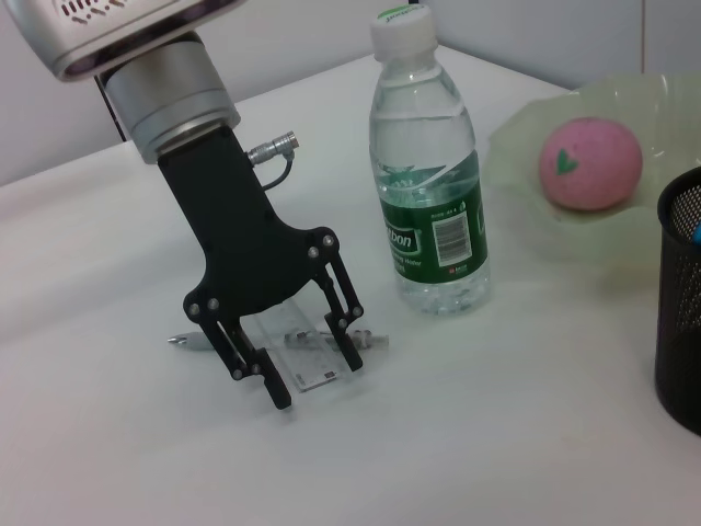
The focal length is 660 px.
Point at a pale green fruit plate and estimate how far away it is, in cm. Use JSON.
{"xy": [658, 106], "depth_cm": 50.0}
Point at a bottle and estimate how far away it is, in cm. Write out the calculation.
Location: (422, 136)
Edge pixels: (373, 168), (476, 151)
Size in pixels = √((476 - 373)² + (168 - 151)²) = 104 px
Physical size ≈ 5.7 cm
Depth = focal length · physical size / size in pixels = 660 · 5.7 / 104 = 36.2 cm
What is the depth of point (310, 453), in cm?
35.0
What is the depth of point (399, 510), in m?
0.311
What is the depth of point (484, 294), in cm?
41.6
